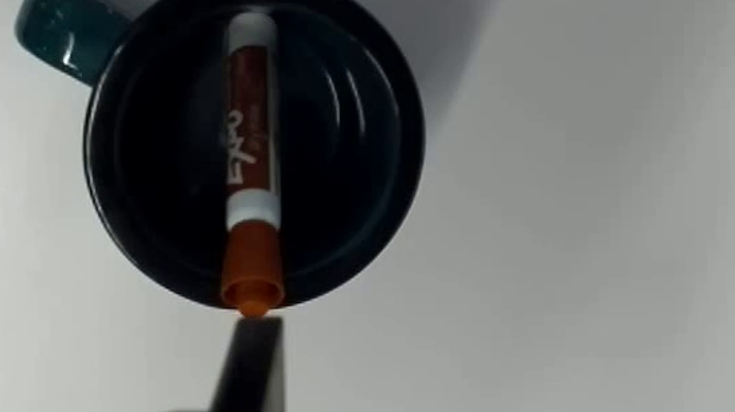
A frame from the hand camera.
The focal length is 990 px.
So which is further, the dark green mug at <394, 138> or the point at <35, 206>? Answer in a sentence.
=> Between the point at <35, 206> and the dark green mug at <394, 138>, the one that lies farther from the camera is the point at <35, 206>.
Tell me the distance between the camera and the point at <50, 325>. No need to be exact. Answer in a sentence.
=> The estimated depth of the point at <50, 325> from the camera is 0.39 meters.
If you stretched a string from the point at <414, 346> straight to the dark green mug at <394, 138>, how long would it be? No need to be exact. Answer in a sentence.
=> A straight line from the point at <414, 346> to the dark green mug at <394, 138> would be 0.13 meters long.
the depth at the sharpie at <251, 144>? No need to be exact. Answer in a sentence.
=> Seen from the camera, the sharpie at <251, 144> lies at a depth of 0.32 meters.
Quick check: how far is the sharpie at <251, 144> from the point at <388, 353>? No need to be exact. Answer in a sentence.
=> From the sharpie at <251, 144> to the point at <388, 353> it is 0.14 meters.
camera to the point at <388, 353> distance pls
No need to be exact. Answer in a sentence.
=> The point at <388, 353> sits 0.42 meters from the camera.
